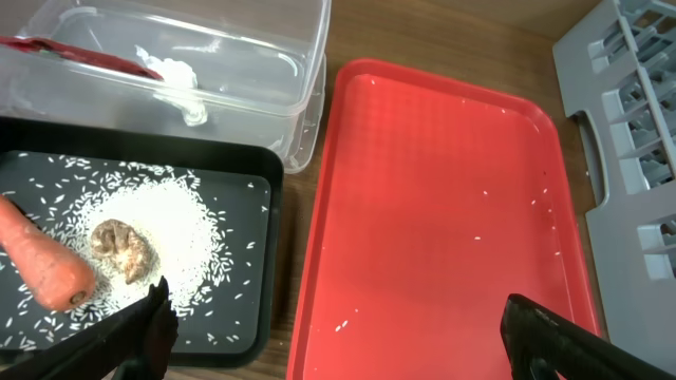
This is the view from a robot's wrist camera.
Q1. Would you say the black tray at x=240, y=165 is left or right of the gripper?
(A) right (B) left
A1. B

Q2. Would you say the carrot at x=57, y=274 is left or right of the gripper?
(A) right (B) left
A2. B

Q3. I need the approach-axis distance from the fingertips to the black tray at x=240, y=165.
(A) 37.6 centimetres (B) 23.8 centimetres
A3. B

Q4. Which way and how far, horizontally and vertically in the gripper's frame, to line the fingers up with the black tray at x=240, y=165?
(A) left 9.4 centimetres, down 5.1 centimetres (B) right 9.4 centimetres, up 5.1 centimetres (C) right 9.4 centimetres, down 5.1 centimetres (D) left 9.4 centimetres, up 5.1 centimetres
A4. A

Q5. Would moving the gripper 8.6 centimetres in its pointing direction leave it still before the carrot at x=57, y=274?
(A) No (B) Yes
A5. B

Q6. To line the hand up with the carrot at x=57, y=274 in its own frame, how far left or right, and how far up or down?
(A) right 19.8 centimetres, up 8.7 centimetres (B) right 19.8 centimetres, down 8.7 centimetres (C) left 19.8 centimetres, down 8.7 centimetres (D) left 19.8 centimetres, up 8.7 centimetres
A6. C

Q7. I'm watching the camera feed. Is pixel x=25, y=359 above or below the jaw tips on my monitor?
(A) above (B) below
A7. B

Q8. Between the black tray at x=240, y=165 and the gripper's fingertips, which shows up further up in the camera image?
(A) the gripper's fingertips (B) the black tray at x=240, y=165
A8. B

